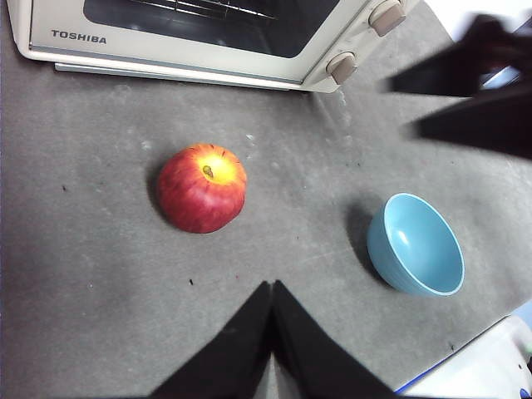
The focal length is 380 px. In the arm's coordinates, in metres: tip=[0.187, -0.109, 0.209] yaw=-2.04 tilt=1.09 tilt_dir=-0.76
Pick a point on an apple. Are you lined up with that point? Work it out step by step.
Apple: at (202, 189)
Spot straight below the gripper: (139, 398)
Gap right in the picture ≈ 0.005 m
Gap up in the picture ≈ 0.135 m
Picture right, in the arm's axes = (cos(yaw), sin(yaw)) = (cos(-2.04), sin(-2.04)) = (-0.452, -0.892)
Picture up, in the arm's axes = (-sin(yaw), cos(yaw)) = (0.892, -0.452)
Move = gap right * picture right + gap up * picture up = 0.005 * (-0.452, -0.892) + 0.135 * (0.892, -0.452) = (0.118, -0.065) m
New position = tip + move = (0.187, -0.109) + (0.118, -0.065) = (0.305, -0.174) m
Distance to move = sqrt(0.118^2 + (-0.065)^2) = 0.135 m
Lined up (within 0.02 m)? 0.135 >= 0.02, so no
